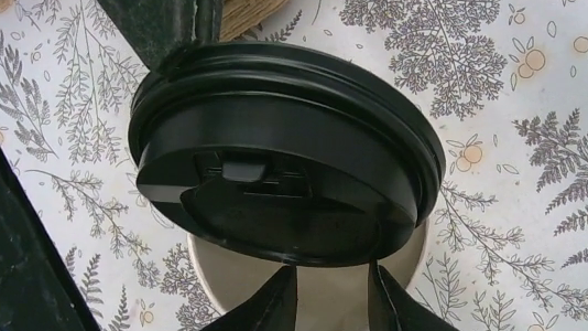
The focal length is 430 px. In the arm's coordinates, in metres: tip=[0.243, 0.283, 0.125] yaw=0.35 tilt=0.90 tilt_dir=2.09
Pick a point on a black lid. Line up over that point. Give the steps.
Black lid: at (278, 151)
Going straight down, the gripper lands at: (332, 275)
Offset right in the image ≈ 0.003 m
Offset up in the image ≈ 0.033 m
Image right, in the arm's axes = (cos(yaw), sin(yaw)) = (cos(0.35), sin(0.35)) = (0.939, 0.343)
Image up, in the arm's axes = (-sin(yaw), cos(yaw)) = (-0.343, 0.939)
Move = offset right × image right + offset up × image up = 0.003 × (0.939, 0.343) + 0.033 × (-0.343, 0.939) = (-0.009, 0.032) m
New position = tip + move = (0.243, 0.283) + (-0.009, 0.032) = (0.234, 0.315) m
Length of the move = √((-0.009)² + 0.032²) = 0.033 m
Lined up before the move (within 0.02 m)? 0.033 ≥ 0.02, so no
